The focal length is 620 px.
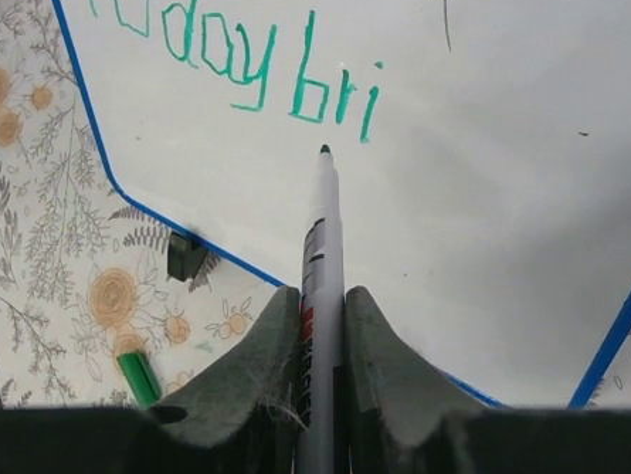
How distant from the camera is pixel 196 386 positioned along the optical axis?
0.291ft

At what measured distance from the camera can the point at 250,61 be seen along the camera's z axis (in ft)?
0.817

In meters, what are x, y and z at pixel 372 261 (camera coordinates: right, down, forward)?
(0.026, 0.011, 0.277)

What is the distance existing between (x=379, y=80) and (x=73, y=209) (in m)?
0.305

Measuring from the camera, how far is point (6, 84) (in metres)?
0.490

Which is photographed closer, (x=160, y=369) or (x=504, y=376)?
(x=504, y=376)

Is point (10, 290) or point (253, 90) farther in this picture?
point (10, 290)

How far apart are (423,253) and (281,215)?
80 mm

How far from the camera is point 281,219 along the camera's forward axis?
0.998ft

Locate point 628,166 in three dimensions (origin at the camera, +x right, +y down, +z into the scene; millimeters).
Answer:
(93, -21, 179)

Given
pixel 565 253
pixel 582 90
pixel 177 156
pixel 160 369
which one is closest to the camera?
pixel 582 90

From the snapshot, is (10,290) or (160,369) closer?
(160,369)

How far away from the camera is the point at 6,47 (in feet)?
1.629

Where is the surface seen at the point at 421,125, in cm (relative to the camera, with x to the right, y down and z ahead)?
(3.8, -3.9, 21.5)

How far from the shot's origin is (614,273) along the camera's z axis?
0.203 metres

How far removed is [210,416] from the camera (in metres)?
0.074

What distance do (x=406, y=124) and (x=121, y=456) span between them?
0.198m

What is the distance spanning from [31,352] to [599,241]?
38.8 centimetres

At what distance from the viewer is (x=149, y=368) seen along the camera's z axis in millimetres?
399

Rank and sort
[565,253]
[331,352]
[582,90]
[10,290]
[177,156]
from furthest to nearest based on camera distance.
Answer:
[10,290] > [177,156] > [565,253] > [582,90] > [331,352]

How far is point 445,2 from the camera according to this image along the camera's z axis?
180mm

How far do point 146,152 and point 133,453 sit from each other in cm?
32.5

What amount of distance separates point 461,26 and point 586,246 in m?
0.084
